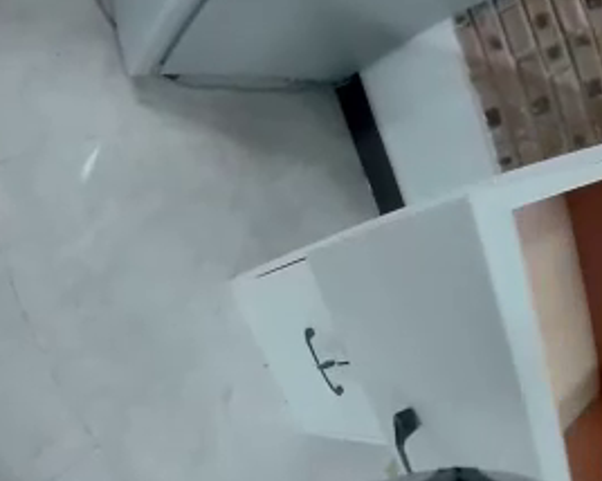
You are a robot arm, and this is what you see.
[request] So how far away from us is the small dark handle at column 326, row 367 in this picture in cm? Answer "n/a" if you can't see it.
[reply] 46 centimeters
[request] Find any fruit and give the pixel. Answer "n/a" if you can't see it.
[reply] n/a
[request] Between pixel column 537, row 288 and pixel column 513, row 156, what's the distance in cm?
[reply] 56 centimeters
